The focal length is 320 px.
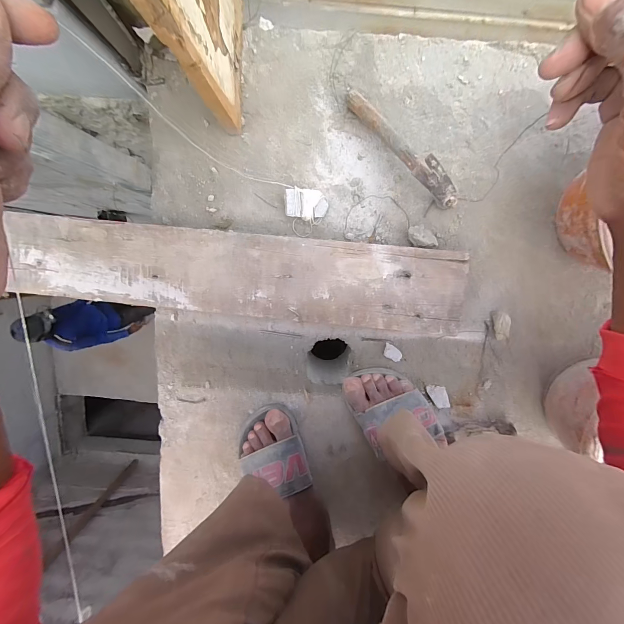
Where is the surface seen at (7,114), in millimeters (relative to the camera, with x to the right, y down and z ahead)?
(-130, -85, 135)

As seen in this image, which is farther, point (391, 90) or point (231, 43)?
point (391, 90)

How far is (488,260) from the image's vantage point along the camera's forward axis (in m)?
0.490

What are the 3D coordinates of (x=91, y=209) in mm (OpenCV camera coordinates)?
(-1400, -650, 2017)

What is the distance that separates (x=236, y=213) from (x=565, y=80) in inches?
15.90

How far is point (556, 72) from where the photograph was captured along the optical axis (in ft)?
0.615

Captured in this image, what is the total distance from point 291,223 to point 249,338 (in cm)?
19.4

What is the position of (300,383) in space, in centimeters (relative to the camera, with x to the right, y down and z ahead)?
(-1.9, 11.8, 53.2)

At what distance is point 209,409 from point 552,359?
1.835 feet

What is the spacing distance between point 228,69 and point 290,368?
423 mm

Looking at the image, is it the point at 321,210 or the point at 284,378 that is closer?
the point at 321,210

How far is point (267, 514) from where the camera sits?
39.2cm

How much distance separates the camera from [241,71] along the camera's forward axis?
45.2 centimetres

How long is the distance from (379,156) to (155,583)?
0.527 m

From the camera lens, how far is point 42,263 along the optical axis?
45.8cm

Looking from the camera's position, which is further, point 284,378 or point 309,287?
point 284,378

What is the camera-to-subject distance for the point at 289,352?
0.525m

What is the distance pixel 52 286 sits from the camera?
0.464 m

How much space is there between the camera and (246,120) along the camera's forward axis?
0.471m

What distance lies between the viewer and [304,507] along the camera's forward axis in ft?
1.568

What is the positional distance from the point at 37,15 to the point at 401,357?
0.503 metres
